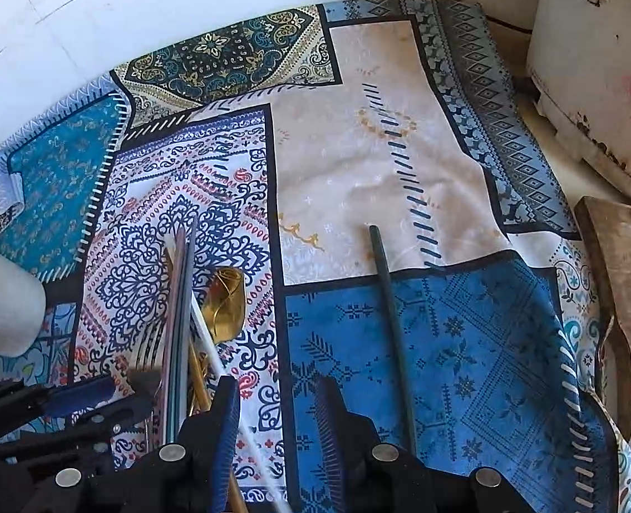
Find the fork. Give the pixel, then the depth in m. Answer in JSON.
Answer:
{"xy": [150, 343], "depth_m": 0.215}

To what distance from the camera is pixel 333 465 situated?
0.250ft

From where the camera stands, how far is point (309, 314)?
21.4 cm

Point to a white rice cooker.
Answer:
(617, 75)

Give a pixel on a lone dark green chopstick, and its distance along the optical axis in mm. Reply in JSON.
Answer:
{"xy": [397, 336], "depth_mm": 198}

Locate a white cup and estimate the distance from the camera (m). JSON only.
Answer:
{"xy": [5, 304], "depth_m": 0.192}

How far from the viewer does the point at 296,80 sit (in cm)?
33.5

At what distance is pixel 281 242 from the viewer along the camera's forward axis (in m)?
0.237

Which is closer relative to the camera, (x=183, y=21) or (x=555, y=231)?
(x=555, y=231)

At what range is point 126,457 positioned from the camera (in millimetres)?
177

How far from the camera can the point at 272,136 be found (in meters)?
0.294

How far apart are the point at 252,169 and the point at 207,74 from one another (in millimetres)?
170

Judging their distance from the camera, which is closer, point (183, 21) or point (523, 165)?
point (523, 165)

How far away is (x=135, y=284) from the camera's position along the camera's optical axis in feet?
0.786

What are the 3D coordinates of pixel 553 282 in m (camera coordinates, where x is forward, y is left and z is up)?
(0.204, -0.173, -0.011)

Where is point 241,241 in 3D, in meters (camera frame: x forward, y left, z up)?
(0.240, 0.052, 0.011)

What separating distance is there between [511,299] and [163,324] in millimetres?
237

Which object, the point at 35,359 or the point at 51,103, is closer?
the point at 35,359

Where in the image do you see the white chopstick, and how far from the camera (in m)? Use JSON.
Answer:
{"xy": [267, 475], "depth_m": 0.169}

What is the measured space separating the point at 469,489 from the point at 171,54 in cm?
42.2

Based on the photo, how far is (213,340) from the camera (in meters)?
0.206

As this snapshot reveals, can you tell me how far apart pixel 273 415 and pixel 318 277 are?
0.092 metres
